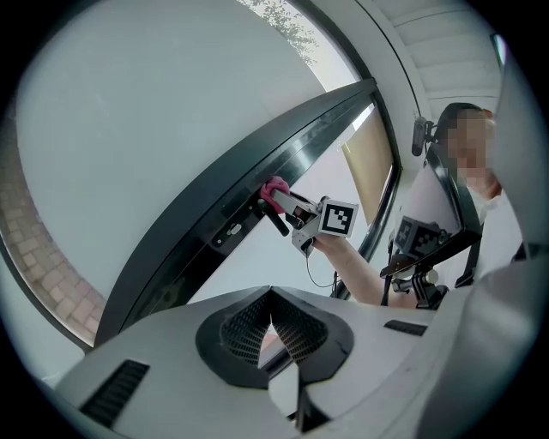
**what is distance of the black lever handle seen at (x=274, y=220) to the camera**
33.3 cm

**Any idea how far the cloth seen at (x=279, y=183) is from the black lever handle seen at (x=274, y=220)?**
9.4 cm

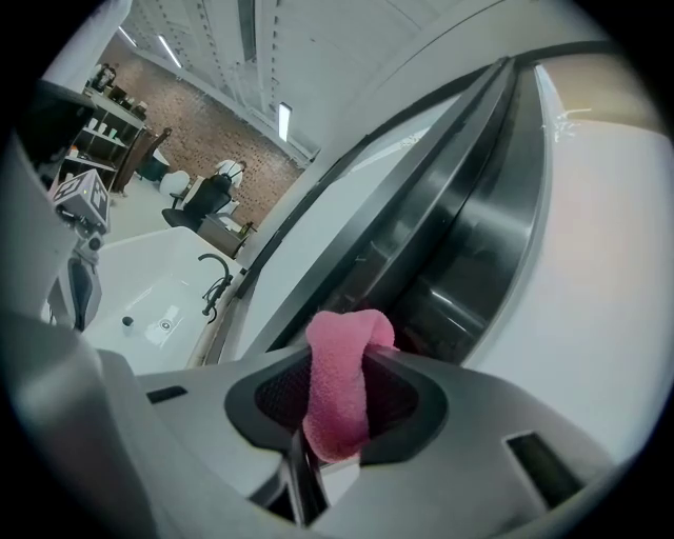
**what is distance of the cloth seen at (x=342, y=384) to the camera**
8.9 cm

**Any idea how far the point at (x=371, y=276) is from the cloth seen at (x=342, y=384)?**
8.5 cm

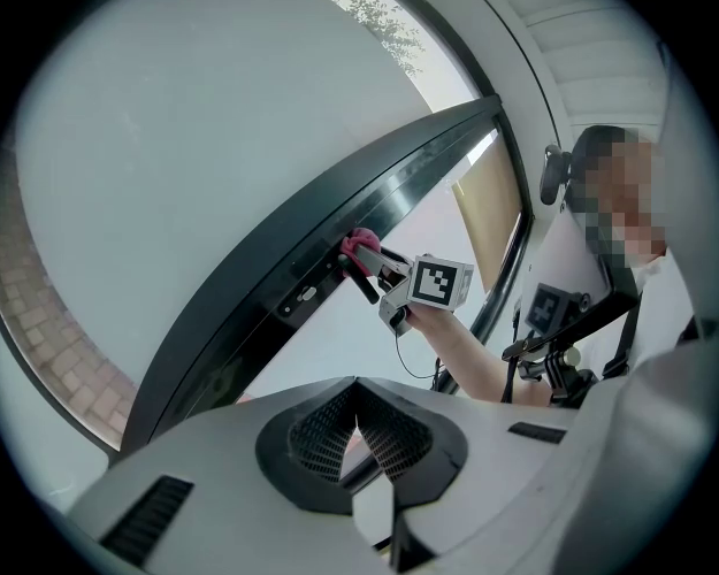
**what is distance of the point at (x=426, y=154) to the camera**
36.6 cm

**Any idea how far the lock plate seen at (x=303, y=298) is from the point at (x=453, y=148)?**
63.0 cm

